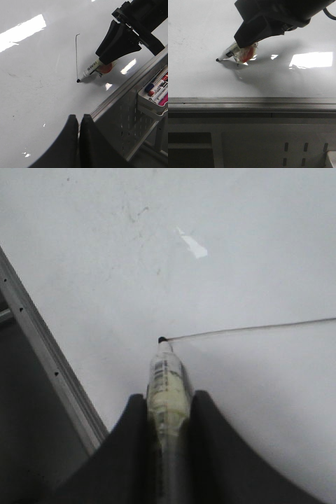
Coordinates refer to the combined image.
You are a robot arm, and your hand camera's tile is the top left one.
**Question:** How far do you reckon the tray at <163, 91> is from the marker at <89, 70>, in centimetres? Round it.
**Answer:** roughly 34 cm

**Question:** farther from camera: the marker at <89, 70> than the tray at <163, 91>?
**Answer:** no

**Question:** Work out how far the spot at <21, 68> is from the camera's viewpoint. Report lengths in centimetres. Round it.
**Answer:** Depth: 33 cm.

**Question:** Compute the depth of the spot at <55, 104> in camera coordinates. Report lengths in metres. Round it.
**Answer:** 0.33 m, roughly.

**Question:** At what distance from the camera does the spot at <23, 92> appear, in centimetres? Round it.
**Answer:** Its depth is about 32 cm.

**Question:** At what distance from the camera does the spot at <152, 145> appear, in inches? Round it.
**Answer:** It's about 45 in away.

